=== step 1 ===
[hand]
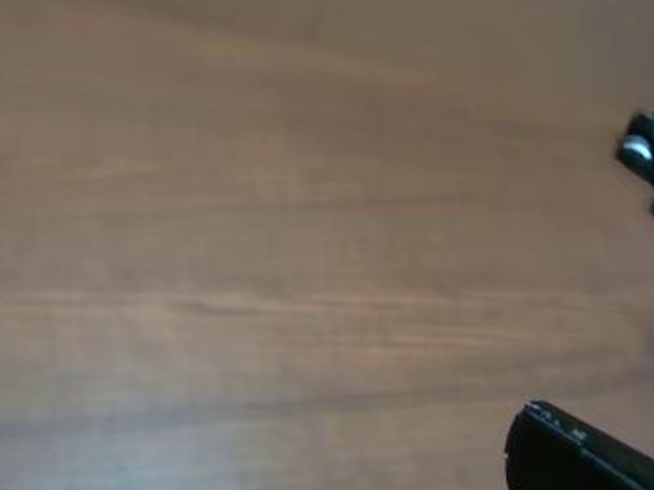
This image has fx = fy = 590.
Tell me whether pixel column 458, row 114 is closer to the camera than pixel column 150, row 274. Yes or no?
No.
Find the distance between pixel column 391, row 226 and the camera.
Approx. 18.6 inches.
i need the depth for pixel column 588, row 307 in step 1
Approx. 19.9 inches.
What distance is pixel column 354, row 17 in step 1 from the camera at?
Approx. 26.7 inches.
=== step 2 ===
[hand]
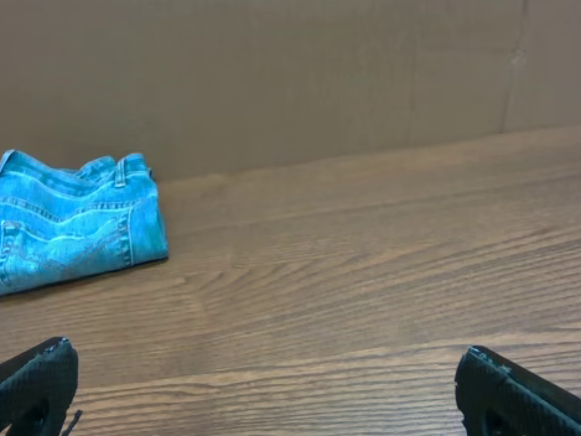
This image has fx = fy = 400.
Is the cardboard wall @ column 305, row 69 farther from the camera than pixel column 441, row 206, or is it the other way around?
The cardboard wall @ column 305, row 69.
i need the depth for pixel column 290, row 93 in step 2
Approx. 22.0 inches.
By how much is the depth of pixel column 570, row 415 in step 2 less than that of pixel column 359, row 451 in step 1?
9.6 inches.
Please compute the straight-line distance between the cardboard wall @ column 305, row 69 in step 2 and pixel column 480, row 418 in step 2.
Approx. 20.3 inches.
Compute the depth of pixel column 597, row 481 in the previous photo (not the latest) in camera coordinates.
Approx. 3.2 inches.
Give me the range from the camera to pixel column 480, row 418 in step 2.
Approx. 3.5 inches.
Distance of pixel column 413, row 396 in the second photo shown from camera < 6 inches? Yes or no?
No.
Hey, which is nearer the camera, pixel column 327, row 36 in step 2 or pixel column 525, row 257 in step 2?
Pixel column 525, row 257 in step 2.
